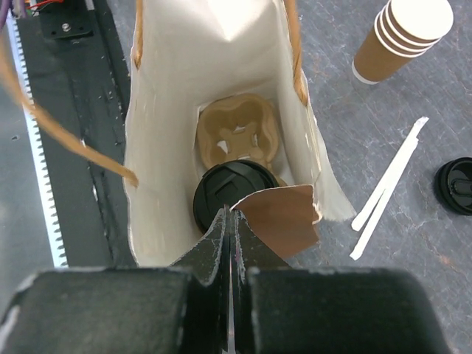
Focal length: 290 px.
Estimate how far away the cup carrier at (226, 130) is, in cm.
39.3
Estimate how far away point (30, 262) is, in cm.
35.8
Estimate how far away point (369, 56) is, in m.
0.449
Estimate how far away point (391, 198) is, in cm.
44.9
